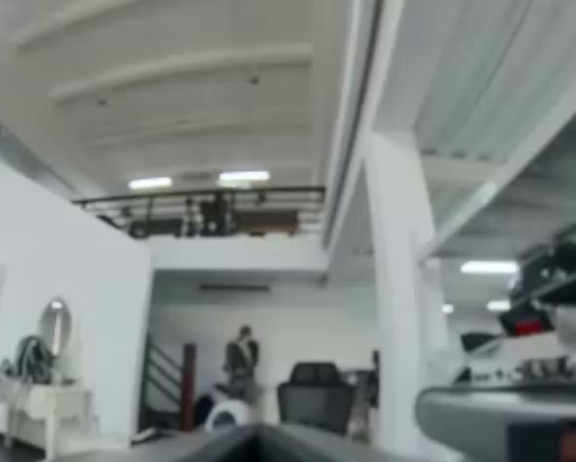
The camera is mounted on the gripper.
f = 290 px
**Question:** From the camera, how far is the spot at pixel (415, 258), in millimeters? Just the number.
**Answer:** 1269

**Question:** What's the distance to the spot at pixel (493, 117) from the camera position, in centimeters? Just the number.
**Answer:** 179.2

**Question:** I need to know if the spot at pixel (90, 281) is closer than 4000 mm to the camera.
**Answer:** Yes.

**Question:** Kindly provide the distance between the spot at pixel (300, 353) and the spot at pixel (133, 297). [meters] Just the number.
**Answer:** 3.011

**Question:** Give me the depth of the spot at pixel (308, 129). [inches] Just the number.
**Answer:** 261.1

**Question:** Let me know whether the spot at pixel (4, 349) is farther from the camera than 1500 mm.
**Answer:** Yes.

